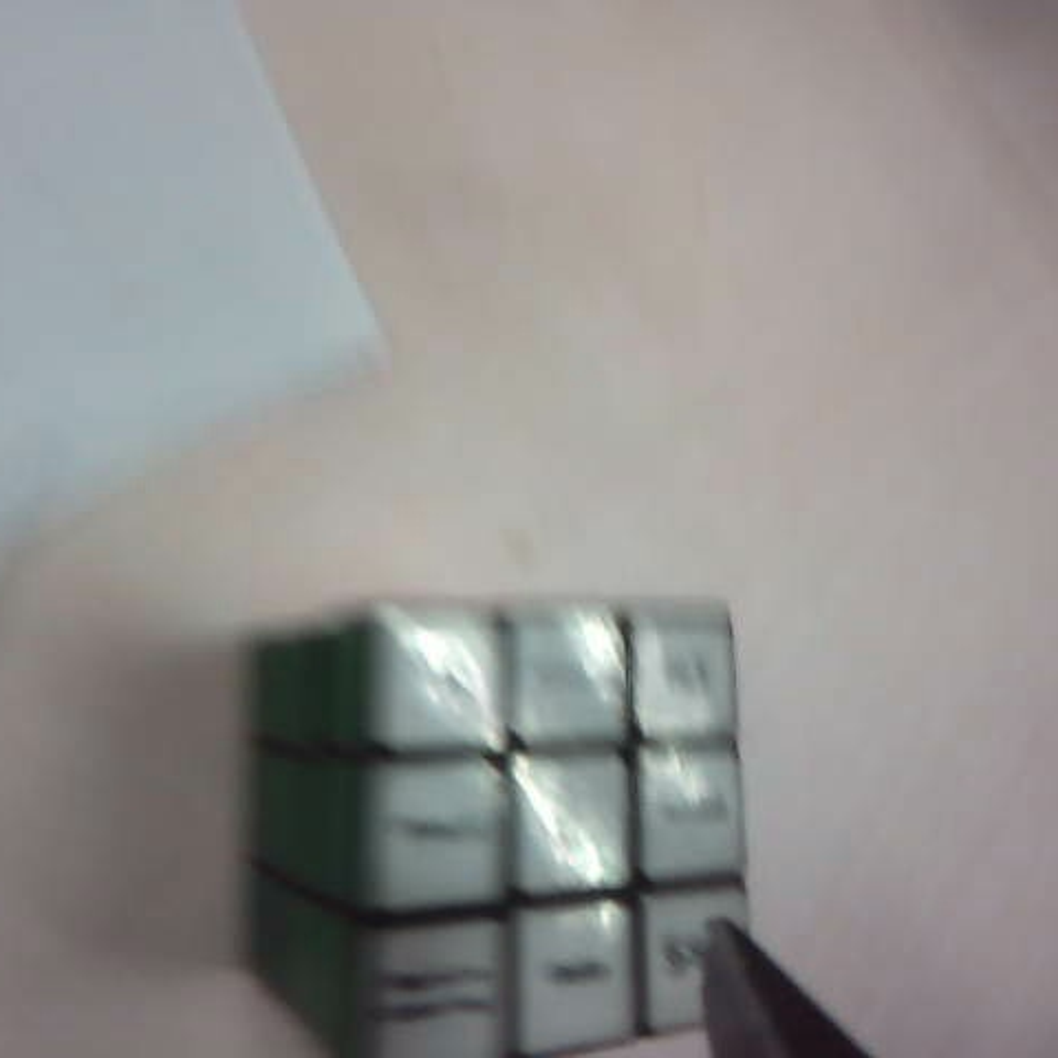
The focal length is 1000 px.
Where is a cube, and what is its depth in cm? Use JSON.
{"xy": [497, 814], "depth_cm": 12.6}
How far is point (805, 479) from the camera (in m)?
0.240
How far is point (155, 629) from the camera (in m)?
0.172
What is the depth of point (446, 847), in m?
0.123
